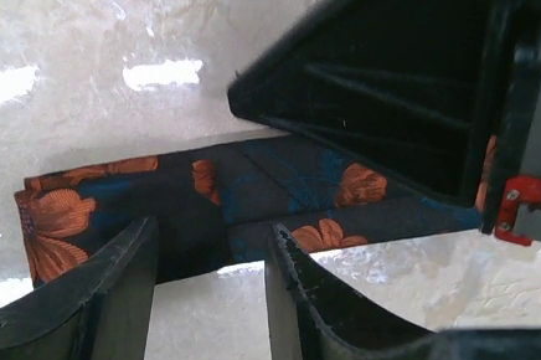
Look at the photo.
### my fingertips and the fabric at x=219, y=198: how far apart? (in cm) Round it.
3 cm

